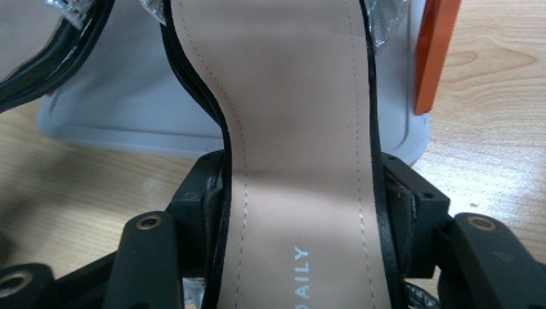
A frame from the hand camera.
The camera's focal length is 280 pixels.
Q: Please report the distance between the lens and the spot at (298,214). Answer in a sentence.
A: The depth of the spot at (298,214) is 7.2 cm.
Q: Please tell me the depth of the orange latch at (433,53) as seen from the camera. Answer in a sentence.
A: The distance from the camera to the orange latch at (433,53) comes out to 11.8 cm.
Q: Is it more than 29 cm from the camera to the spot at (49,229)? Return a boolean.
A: false
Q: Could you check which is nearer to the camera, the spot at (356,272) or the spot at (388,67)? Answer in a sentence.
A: For the spot at (356,272) versus the spot at (388,67), closer to the camera is the spot at (356,272).
